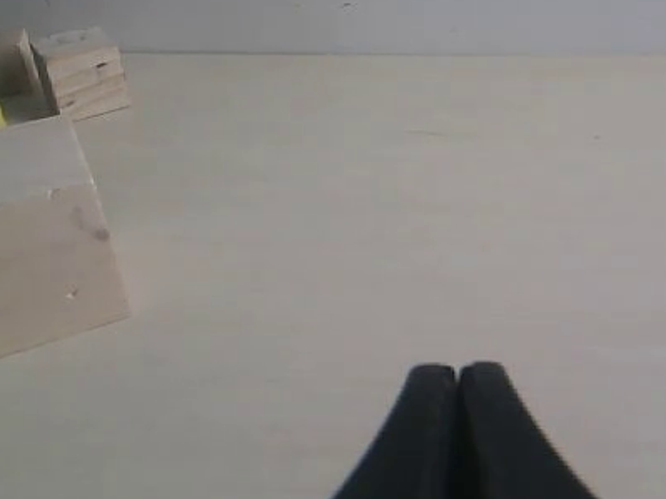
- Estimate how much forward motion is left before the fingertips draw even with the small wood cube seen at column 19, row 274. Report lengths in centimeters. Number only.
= 24.1
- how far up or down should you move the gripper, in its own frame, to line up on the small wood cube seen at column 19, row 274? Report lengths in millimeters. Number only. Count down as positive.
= 90
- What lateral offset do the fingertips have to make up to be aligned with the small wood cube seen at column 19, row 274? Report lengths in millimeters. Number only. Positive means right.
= -193
